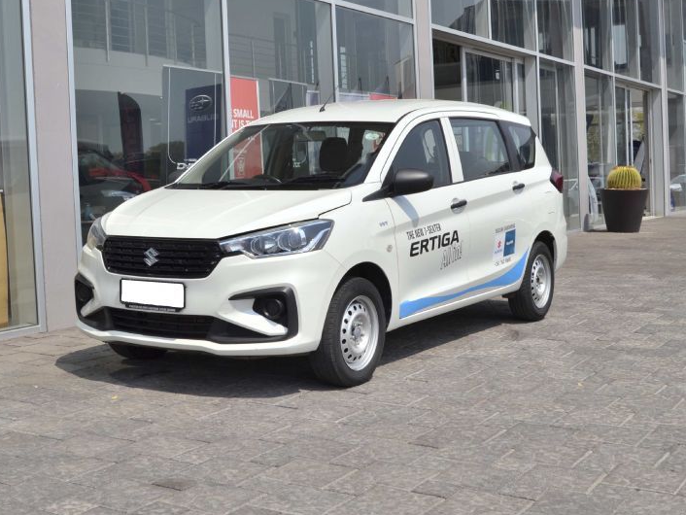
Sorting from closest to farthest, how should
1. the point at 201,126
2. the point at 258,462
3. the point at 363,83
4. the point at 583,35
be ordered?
the point at 258,462 < the point at 201,126 < the point at 363,83 < the point at 583,35

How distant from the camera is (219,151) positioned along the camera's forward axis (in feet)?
22.2

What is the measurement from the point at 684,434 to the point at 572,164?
13.9 metres

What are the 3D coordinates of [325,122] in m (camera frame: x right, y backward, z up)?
(-0.12, -6.46, 0.92)

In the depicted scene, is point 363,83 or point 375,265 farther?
point 363,83

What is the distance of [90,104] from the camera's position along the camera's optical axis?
8028 mm

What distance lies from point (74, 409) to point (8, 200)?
298 cm

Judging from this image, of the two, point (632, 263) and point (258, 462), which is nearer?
point (258, 462)

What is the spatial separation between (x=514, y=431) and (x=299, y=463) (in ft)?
3.66

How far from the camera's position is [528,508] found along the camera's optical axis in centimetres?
356

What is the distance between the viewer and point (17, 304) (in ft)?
25.0

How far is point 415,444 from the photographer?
14.4 feet

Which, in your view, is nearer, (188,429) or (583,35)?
(188,429)

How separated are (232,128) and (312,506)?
6323 millimetres

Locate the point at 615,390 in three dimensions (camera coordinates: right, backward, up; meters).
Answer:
(1.55, -5.41, -0.75)

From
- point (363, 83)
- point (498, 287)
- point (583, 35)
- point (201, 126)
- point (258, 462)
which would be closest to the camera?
point (258, 462)

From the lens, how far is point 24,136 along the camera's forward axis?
7533 mm

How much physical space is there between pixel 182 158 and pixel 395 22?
456cm

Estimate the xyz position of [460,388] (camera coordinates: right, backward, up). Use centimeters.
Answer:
(68, -551, -76)

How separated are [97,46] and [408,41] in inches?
216

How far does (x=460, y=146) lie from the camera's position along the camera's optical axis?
6810 millimetres

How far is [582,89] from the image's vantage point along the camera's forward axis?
18.4 m

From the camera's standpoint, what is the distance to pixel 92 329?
18.5 feet
